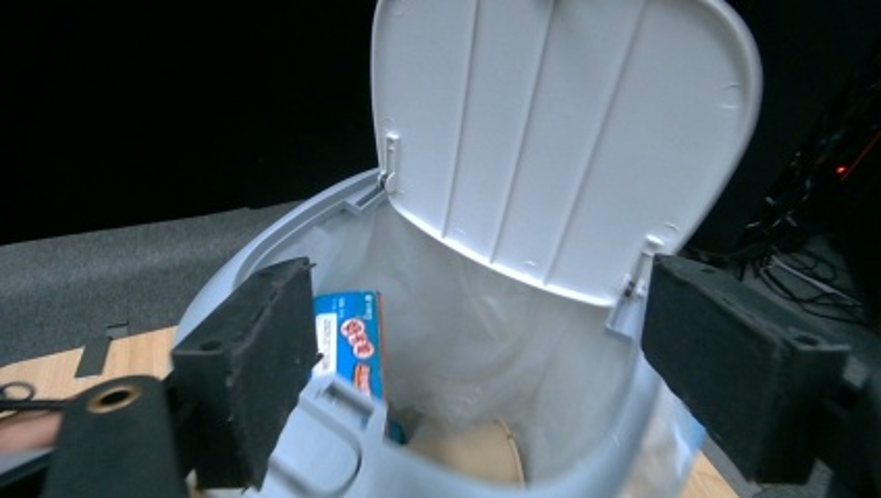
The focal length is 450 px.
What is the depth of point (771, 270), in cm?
159.1
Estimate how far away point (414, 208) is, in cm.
26.8
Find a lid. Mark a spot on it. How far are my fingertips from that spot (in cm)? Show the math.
Where the fingertips would meet: pixel (475, 275), depth: about 11.2 cm
Lid: pixel (568, 108), depth: about 19.3 cm
Ahead = object depth - fingertip depth = 19.3 - 11.2 = 8.1 cm
Right of the fingertips: about 4.6 cm
Down from the fingertips: about -6.6 cm
Straight-line distance = sqrt(ahead^2 + right^2 + down^2) = sqrt(8.1^2 + 4.6^2 + (-6.6)^2) = 11.4 cm
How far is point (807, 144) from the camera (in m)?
1.417
